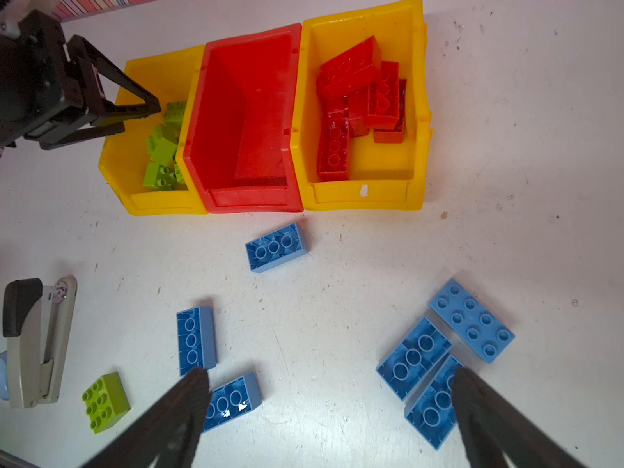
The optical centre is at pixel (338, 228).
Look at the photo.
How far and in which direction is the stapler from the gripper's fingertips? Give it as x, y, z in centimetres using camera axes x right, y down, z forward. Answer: (-36.7, 10.6, 22.8)
